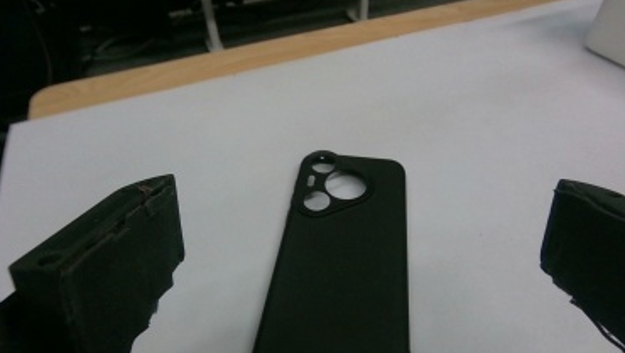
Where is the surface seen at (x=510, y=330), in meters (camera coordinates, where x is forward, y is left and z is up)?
(0.192, -0.107, -0.083)

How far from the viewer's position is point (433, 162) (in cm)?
28.4

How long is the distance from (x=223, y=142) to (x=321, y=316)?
0.566 feet

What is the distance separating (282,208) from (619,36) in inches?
15.70

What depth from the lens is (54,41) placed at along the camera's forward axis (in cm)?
131.3

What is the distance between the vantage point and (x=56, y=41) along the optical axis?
137.2 centimetres

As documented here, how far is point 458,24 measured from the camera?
0.46 metres

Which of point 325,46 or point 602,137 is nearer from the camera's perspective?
point 602,137

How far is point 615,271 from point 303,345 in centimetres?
14.5

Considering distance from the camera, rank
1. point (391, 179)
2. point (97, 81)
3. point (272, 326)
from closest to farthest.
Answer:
point (272, 326)
point (391, 179)
point (97, 81)

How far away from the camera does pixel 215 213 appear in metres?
0.26

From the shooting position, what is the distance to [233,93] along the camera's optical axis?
0.36m

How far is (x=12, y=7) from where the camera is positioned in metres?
1.07

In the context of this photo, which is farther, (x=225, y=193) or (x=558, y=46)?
(x=558, y=46)

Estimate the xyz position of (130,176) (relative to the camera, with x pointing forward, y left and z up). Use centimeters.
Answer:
(28.2, 13.7, 0.0)

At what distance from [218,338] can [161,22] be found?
5.342 ft

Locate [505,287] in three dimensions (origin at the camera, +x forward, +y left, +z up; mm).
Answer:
(210, -114, -66)

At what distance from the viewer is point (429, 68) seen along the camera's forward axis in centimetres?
38.6

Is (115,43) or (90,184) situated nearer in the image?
(90,184)

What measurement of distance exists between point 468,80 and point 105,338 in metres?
0.38

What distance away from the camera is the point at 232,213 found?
25.4cm

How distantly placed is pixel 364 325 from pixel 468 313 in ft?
0.20

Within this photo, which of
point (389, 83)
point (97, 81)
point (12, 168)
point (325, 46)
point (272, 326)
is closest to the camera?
point (272, 326)
